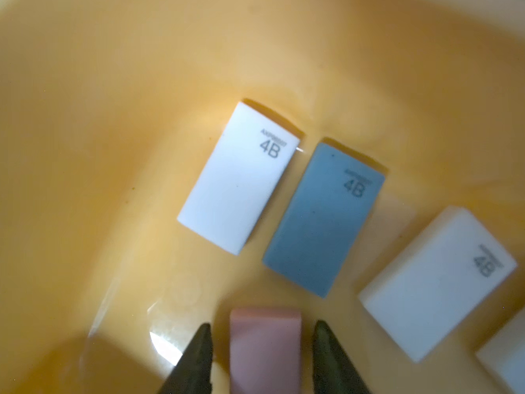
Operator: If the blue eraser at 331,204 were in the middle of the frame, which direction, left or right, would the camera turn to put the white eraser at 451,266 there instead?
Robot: right
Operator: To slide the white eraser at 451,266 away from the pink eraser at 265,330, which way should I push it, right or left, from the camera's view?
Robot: right
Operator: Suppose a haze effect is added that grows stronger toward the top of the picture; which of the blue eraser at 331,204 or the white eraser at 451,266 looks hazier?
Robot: the blue eraser
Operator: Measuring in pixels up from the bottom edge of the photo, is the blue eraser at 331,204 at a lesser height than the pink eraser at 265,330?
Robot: no
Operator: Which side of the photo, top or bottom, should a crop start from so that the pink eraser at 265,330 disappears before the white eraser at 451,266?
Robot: bottom
